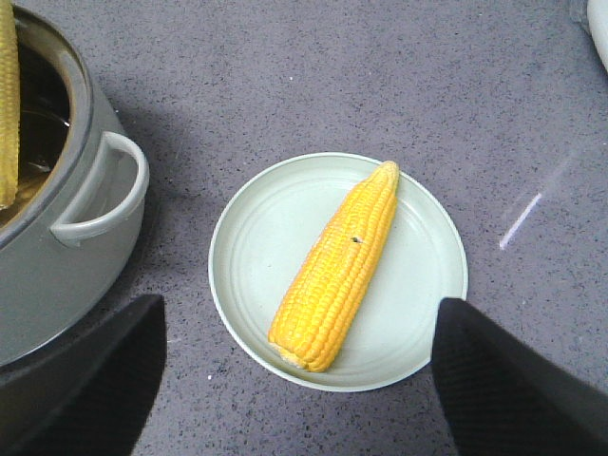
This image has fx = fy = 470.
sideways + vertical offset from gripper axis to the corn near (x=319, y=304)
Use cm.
right by 1.2 cm, down by 10.0 cm
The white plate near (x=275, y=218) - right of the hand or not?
no
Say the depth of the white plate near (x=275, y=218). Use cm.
roughly 39.5 cm
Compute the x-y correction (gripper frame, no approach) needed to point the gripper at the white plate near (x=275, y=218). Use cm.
left by 2.1 cm, down by 7.5 cm
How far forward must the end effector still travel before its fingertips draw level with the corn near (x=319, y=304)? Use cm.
roughly 17.2 cm
